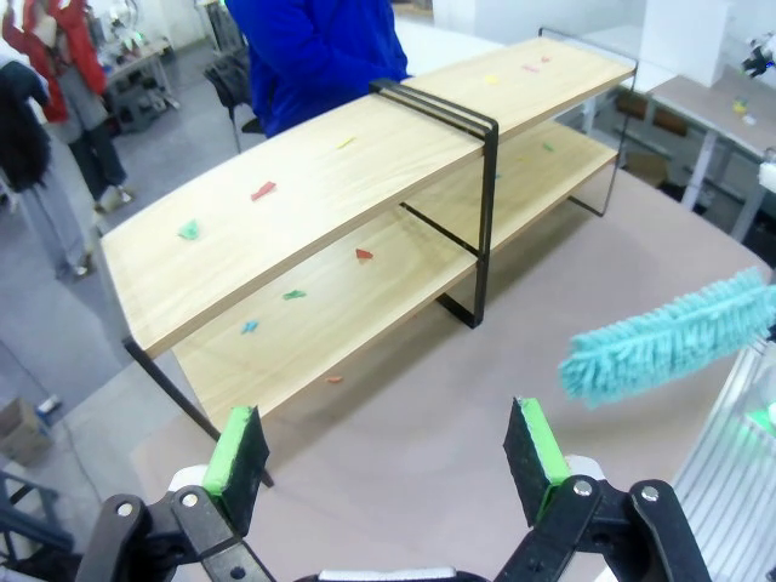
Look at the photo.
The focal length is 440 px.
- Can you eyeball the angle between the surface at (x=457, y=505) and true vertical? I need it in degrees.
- Roughly 90°
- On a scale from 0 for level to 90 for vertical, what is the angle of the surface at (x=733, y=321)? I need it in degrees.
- Roughly 52°
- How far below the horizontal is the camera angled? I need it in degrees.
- Roughly 49°
